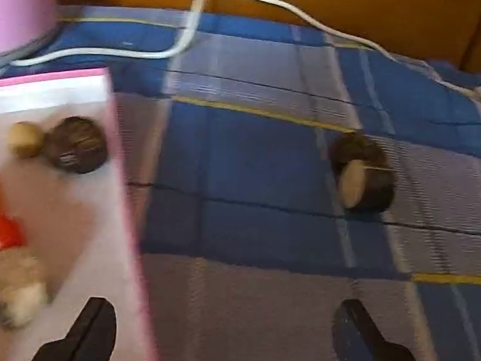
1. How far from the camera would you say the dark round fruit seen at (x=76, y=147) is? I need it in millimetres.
241 millimetres
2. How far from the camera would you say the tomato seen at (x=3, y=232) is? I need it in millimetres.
187 millimetres
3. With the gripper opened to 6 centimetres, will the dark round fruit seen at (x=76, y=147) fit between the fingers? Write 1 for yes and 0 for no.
1
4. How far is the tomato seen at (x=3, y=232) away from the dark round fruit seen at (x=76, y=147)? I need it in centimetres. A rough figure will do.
8 centimetres
